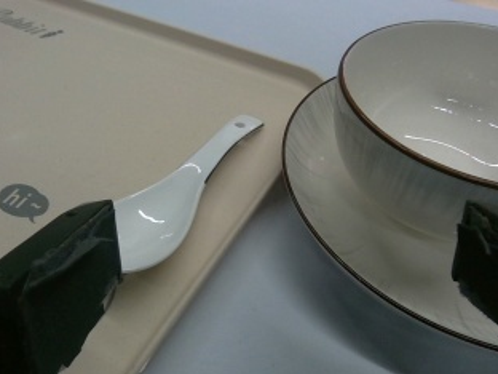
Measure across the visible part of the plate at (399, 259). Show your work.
True span ≈ 12.6 cm
Opposite edges: (292, 113), (454, 335)
Apparent span = sqrt((454 - 292)^2 + (335 - 113)^2) = 275 px
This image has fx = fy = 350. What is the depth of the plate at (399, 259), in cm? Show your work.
Depth = focal length * true span / apparent span = 350 * 12.6 / 275 = 16.0 cm
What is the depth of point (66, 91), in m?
0.25
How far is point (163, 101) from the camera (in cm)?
24.4
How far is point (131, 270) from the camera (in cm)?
14.8
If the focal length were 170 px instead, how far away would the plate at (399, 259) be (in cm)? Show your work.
Depth = focal length * true span / apparent span = 170 * 12.6 / 275 = 7.8 cm
